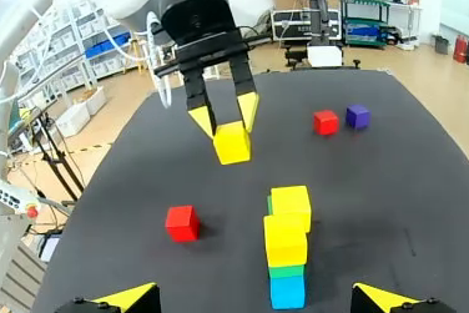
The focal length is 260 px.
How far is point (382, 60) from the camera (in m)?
2.905
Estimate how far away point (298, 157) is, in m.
0.393
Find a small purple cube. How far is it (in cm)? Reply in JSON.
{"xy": [358, 116], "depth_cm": 41.7}
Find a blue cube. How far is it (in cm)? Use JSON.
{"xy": [286, 288], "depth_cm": 22.2}
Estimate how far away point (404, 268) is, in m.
0.247
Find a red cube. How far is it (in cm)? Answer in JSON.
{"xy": [180, 222], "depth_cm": 28.8}
